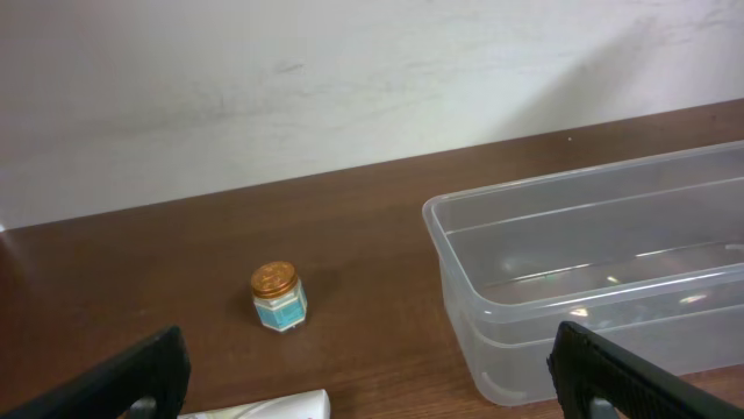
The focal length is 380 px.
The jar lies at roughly 316 millimeters from the camera.
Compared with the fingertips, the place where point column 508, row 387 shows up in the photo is lower.
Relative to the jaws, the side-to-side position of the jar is 77 millimeters left.
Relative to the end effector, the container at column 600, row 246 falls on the right.
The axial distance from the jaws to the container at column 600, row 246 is 221 millimeters.
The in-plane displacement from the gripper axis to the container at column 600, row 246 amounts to 206 millimeters right and 107 millimeters down.
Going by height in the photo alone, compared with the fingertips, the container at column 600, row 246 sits higher.
